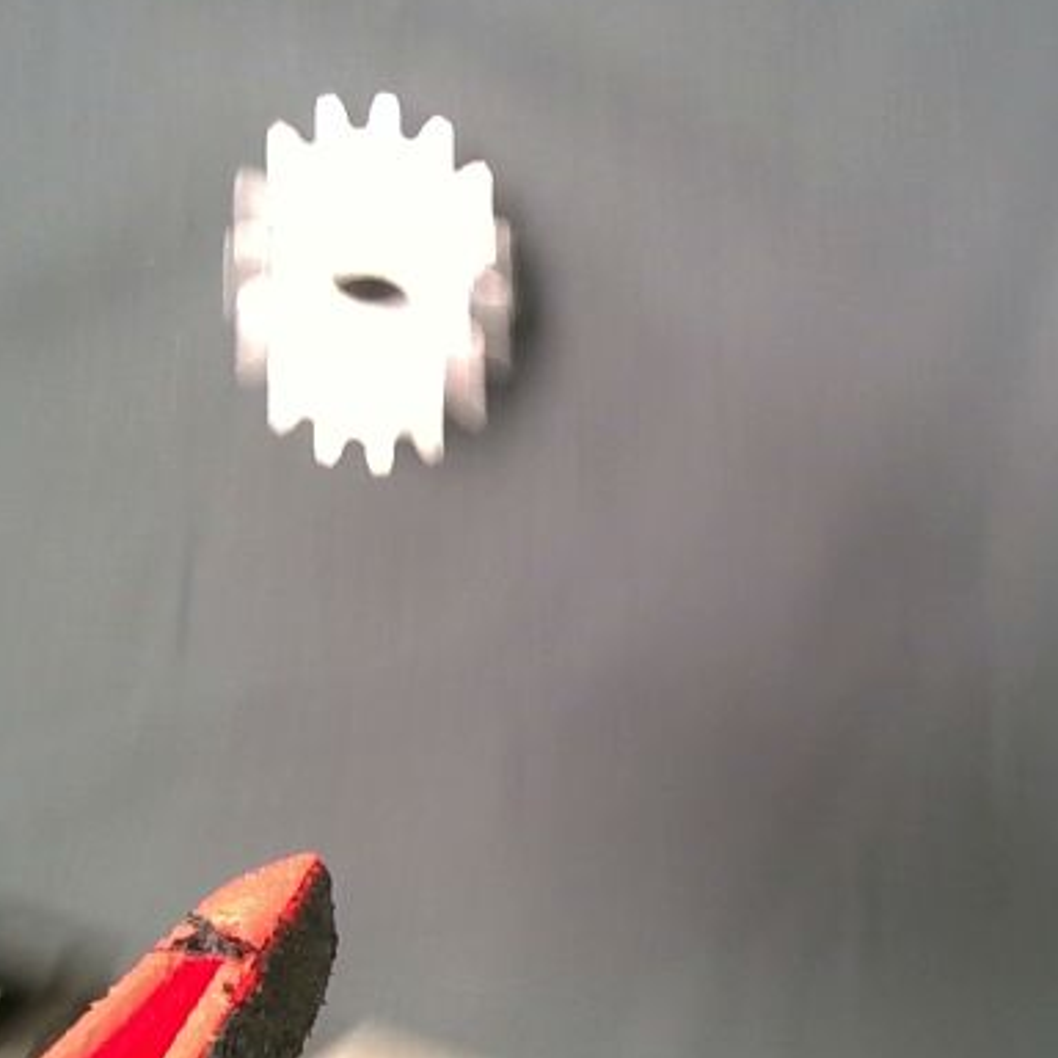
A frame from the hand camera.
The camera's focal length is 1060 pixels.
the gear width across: 5.3 cm
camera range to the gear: 19.6 cm
